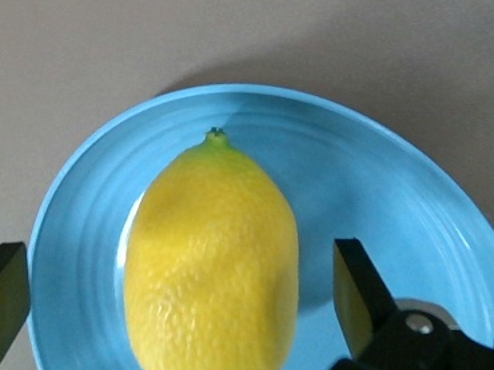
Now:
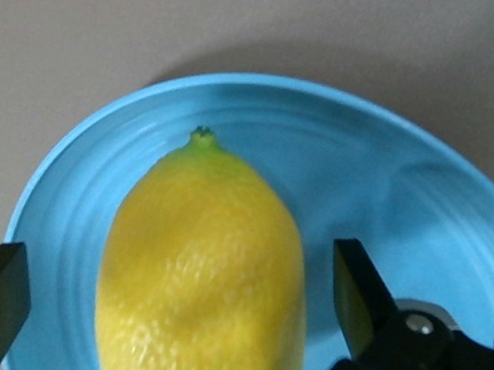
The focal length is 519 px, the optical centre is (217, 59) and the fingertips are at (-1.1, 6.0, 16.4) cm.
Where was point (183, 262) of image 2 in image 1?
[202, 239]
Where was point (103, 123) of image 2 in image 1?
[127, 123]
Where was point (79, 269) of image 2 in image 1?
[97, 249]
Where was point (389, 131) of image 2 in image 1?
[375, 137]
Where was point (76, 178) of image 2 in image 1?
[99, 169]
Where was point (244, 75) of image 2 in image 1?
[253, 86]
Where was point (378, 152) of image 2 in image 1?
[365, 155]
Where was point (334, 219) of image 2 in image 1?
[326, 210]
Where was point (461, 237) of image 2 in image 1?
[430, 228]
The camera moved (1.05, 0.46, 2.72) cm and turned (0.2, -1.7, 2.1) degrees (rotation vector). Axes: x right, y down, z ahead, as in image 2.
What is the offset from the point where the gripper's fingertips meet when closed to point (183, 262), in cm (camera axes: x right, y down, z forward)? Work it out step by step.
In image 1: (202, 239)
Lens distortion: small
Corrected for the turn = (202, 239) rotated by (-0.2, 1.7, -2.1) degrees = (224, 241)
Parallax in x = 224 - 183 = 41 px
Pixels from centre = 224 - 217 = 7 px
Depth = (focal length × move right - pixels from centre × move ahead) / parallax = (519 × 1.05 - 7 × 2.72) / 41 = (544.95 - 19.04) / 41 = 525.91 / 41 = 12.8 cm
Right of the camera = (x - centre x) × depth / focal length = (183 - 217) × 12.8 / 519 = -0.8 cm
Down from the camera = (y - centre y) × depth / focal length = (262 - 59) × 12.8 / 519 = 5.0 cm
Offset = (right, down, depth) - fingertips = (-0.8, 5.0, 12.8) - (-1.1, 6.0, 16.4) = (0.3, -1.0, -3.6) cm
Would closing now pinch that exact spot? maybe
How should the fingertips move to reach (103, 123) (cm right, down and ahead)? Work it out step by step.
In image 1: (127, 123)
Lens distortion: small
Corrected for the turn = (127, 123) rotated by (-0.2, 1.7, -2.1) degrees = (145, 128)
Parallax in x = 145 - 103 = 42 px
Pixels from centre = 145 - 217 = -72 px
Depth = (focal length × move right - pixels from centre × move ahead) / parallax = (519 × 1.05 - (-72) × 2.72) / 42 = (544.95 - (-195.84)) / 42 = 740.79 / 42 = 17.6 cm
Right of the camera = (x - centre x) × depth / focal length = (103 - 217) × 17.6 / 519 = -3.9 cm
Down from the camera = (y - centre y) × depth / focal length = (123 - 59) × 17.6 / 519 = 2.2 cm
Offset = (right, down, depth) - fingertips = (-3.9, 2.2, 17.6) - (-1.1, 6.0, 16.4) = (-2.8, -3.8, 1.2) cm
Would closing now pinch that exact spot? no
